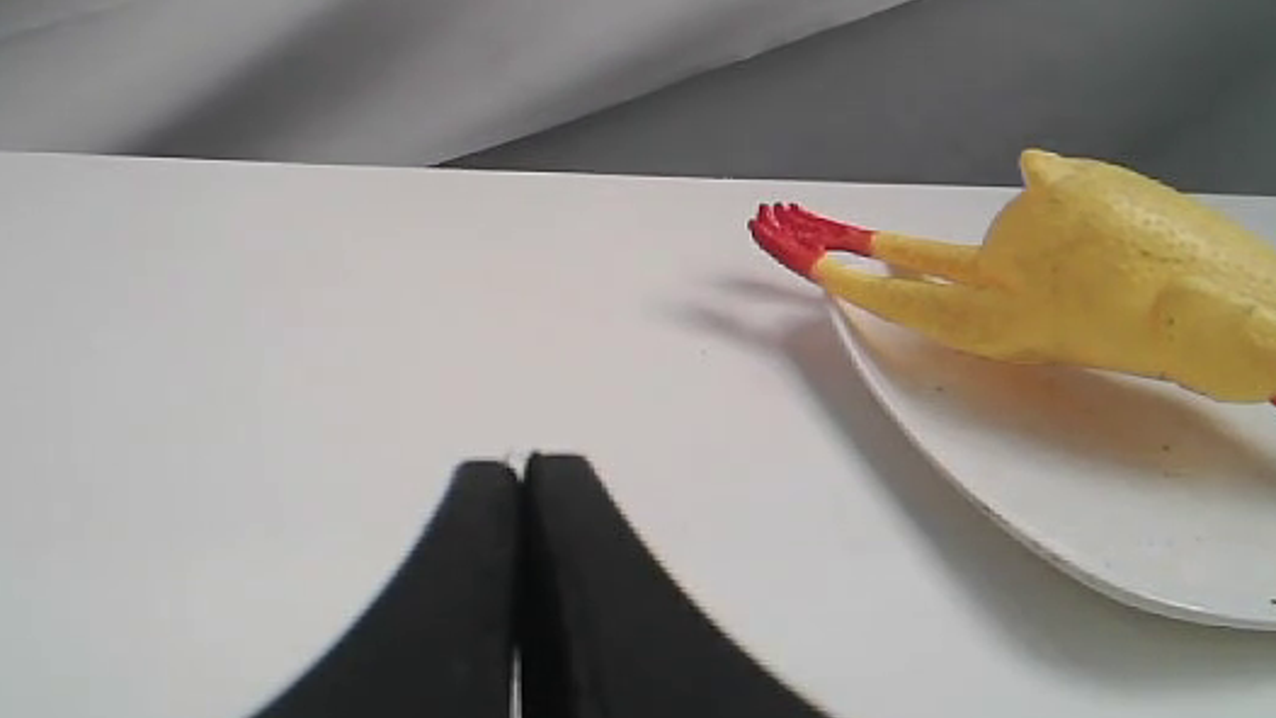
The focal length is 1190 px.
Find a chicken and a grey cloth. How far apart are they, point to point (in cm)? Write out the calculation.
Chicken: pixel (1107, 272), depth: about 44.7 cm
Grey cloth: pixel (1134, 47), depth: about 91.3 cm
Difference across the image: about 30.3 cm
Depth difference = 91.3 - 44.7 = 46.6 cm
Distance = sqrt(difference across the image^2 + depth difference^2) = sqrt(30.3^2 + 46.6^2) = 55.6 cm
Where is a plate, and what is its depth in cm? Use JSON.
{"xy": [1151, 486], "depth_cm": 45.5}
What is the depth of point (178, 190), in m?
0.661
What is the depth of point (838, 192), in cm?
70.1
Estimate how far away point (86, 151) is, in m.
0.916
